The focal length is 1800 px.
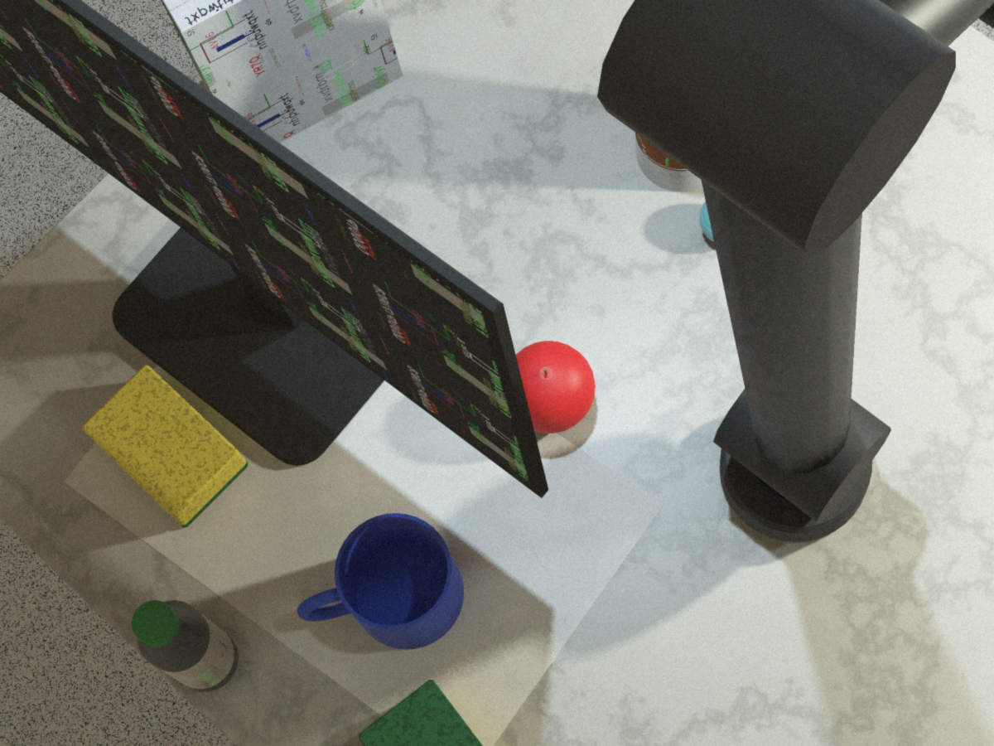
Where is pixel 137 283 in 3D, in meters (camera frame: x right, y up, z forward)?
(-0.295, 0.073, 1.473)

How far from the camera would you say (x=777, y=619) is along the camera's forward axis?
1.347 metres

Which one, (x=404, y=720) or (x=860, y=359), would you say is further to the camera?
(x=860, y=359)

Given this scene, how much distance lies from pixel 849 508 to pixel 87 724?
105.5 centimetres

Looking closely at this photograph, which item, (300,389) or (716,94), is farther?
(300,389)

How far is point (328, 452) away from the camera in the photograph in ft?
4.665

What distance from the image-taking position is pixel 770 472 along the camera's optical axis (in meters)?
1.272

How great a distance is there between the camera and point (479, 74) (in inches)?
59.76

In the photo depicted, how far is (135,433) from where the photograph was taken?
1404 mm

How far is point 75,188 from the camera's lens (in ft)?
7.420

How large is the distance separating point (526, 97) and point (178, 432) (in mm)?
403

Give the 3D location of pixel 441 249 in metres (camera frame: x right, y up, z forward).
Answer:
(-0.045, 0.101, 1.469)

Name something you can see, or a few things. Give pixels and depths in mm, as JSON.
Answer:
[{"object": "mug", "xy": [393, 583], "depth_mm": 1379}, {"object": "bottle", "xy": [185, 644], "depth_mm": 1258}]

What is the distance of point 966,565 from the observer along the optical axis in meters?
1.348

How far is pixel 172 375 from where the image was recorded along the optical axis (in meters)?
1.446

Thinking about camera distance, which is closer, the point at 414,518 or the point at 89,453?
the point at 414,518

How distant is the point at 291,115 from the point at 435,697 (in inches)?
19.56

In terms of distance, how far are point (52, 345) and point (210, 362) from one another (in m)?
0.138
